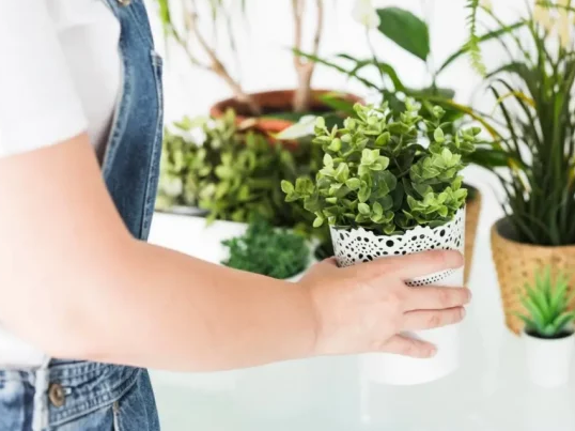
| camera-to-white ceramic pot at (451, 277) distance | 4.0 feet |
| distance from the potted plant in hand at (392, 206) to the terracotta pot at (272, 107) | 2.4 feet |
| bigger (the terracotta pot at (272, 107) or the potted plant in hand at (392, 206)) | the potted plant in hand |
